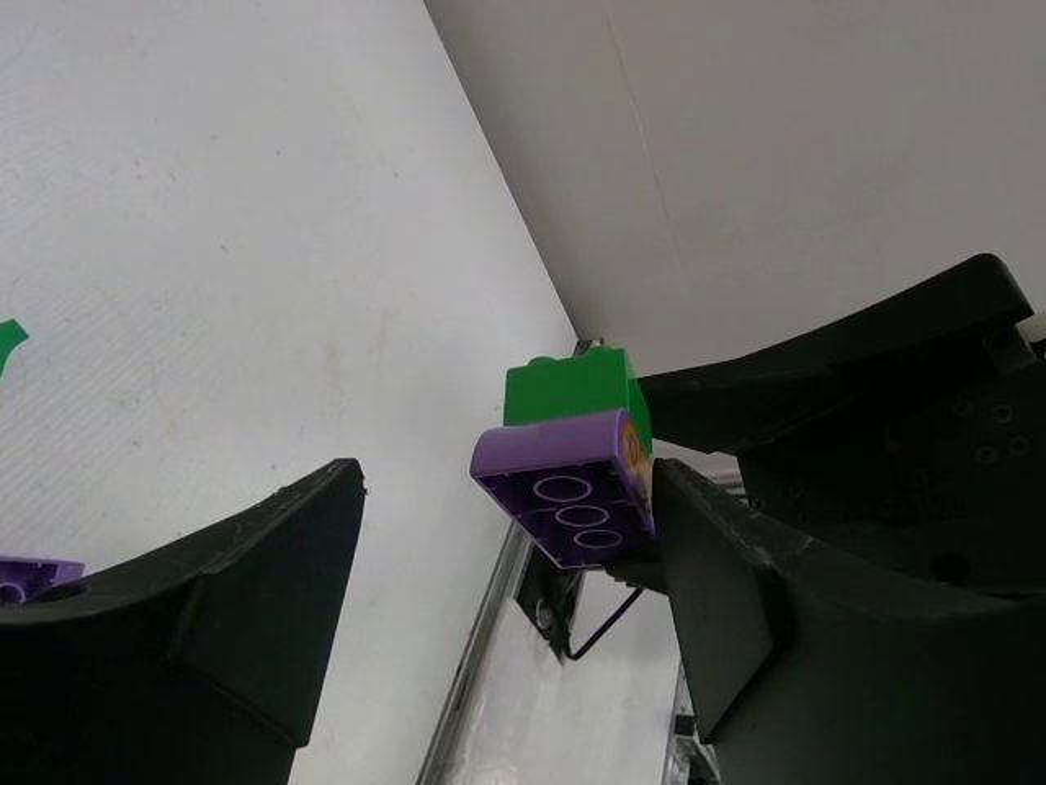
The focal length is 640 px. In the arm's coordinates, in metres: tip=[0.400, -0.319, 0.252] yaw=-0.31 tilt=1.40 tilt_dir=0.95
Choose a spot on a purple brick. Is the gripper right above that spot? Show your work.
Purple brick: at (567, 478)
Where the gripper would land: (502, 471)
Offset right in the picture ≈ 0.006 m
Offset up in the picture ≈ -0.002 m
Picture right, in the arm's axes = (cos(yaw), sin(yaw)) = (cos(-0.31), sin(-0.31)) = (0.952, -0.305)
Picture up, in the arm's axes = (-sin(yaw), cos(yaw)) = (0.305, 0.952)
Move = offset right × picture right + offset up × picture up = 0.006 × (0.952, -0.305) + (-0.002) × (0.305, 0.952) = (0.005, -0.004) m
Target = tip + move = (0.400, -0.319) + (0.005, -0.004) = (0.405, -0.323) m
Distance to move = √(0.005² + (-0.004)²) = 0.006 m
Lined up (within 0.02 m)? 0.006 < 0.02, so yes
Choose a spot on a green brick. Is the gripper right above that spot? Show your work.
Green brick: at (546, 388)
Where the gripper would land: (502, 471)
Offset right in the picture ≈ 0.008 m
Offset up in the picture ≈ 0.021 m
Picture right, in the arm's axes = (cos(yaw), sin(yaw)) = (cos(-0.31), sin(-0.31)) = (0.952, -0.305)
Picture up, in the arm's axes = (-sin(yaw), cos(yaw)) = (0.305, 0.952)
Move = offset right × picture right + offset up × picture up = 0.008 × (0.952, -0.305) + 0.021 × (0.305, 0.952) = (0.014, 0.018) m
Target = tip + move = (0.400, -0.319) + (0.014, 0.018) = (0.414, -0.301) m
Distance to move = √(0.014² + 0.018²) = 0.023 m
Lined up (within 0.02 m)? 0.023 ≥ 0.02, so no
